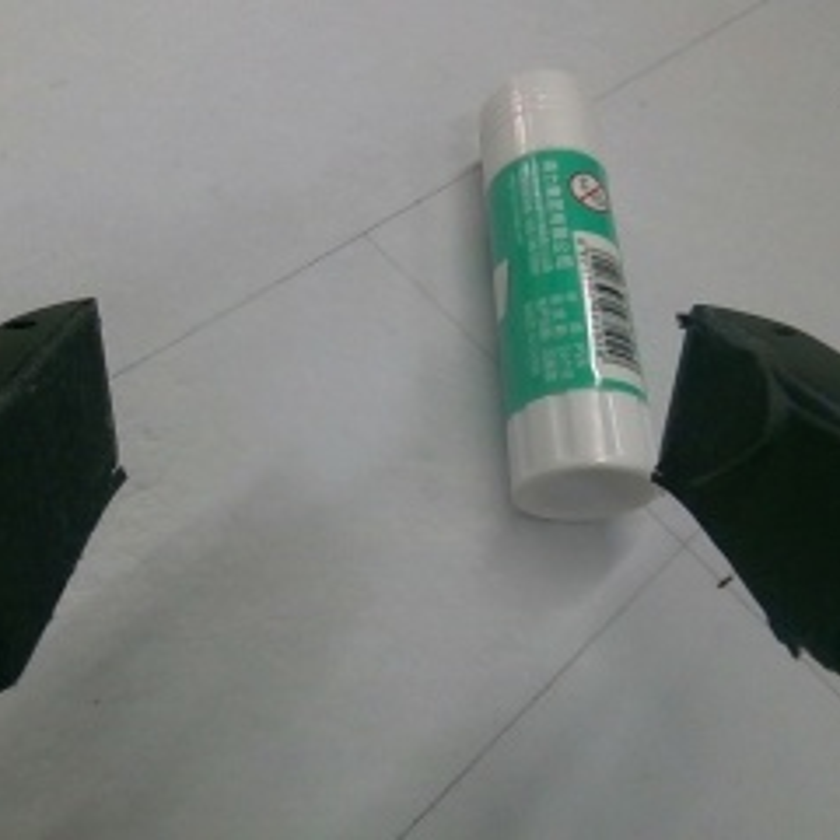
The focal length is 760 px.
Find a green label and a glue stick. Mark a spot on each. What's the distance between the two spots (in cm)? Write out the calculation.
Green label: pixel (568, 348), depth ≈ 13.2 cm
Glue stick: pixel (579, 432), depth ≈ 12.4 cm
Offset across the image ≈ 1.4 cm
Depth offset = 13.2 - 12.4 = 0.8 cm
Distance = sqrt(offset across the image^2 + depth offset^2) = sqrt(1.4^2 + 0.8^2) = 1.6 cm
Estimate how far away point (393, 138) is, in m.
0.186
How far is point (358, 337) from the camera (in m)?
0.157
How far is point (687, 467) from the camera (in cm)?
10.0
